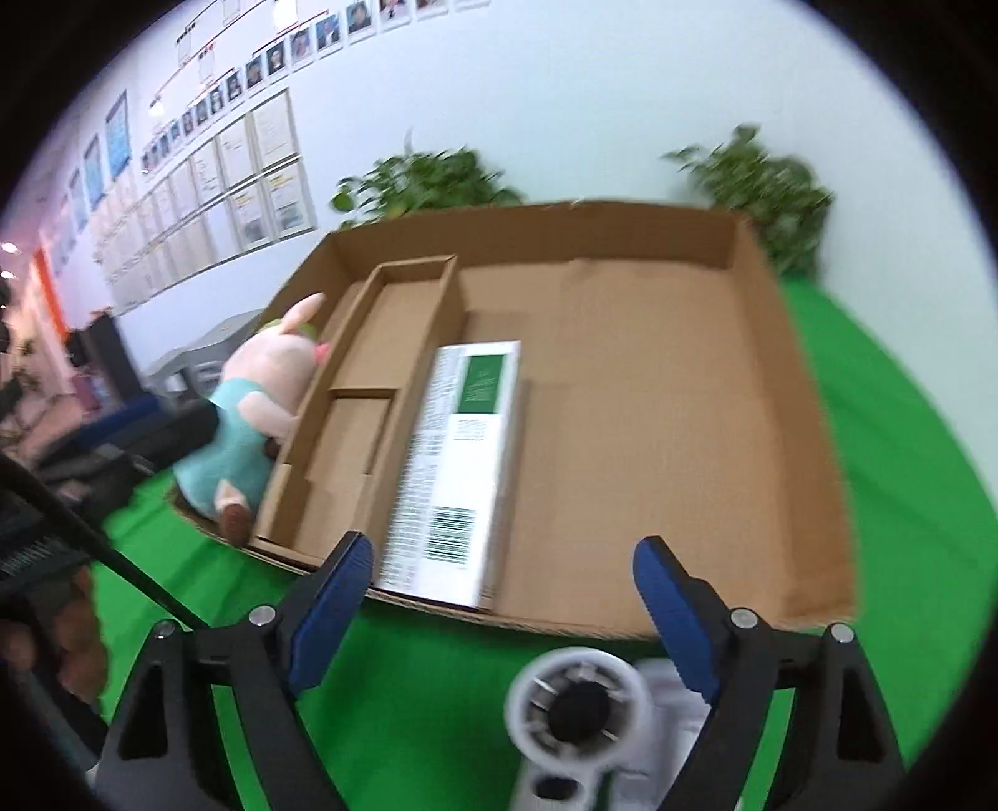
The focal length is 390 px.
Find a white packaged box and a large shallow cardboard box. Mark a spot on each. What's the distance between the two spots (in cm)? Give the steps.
White packaged box: at (441, 544), depth: about 21.0 cm
Large shallow cardboard box: at (670, 415), depth: about 25.9 cm
Offset across the image: about 17.2 cm
Depth offset = 25.9 - 21.0 = 4.9 cm
Total distance = sqrt(offset across the image^2 + depth offset^2) = sqrt(17.2^2 + 4.9^2) = 17.9 cm
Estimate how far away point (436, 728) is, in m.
0.166
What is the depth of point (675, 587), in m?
0.083
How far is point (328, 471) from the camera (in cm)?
24.5
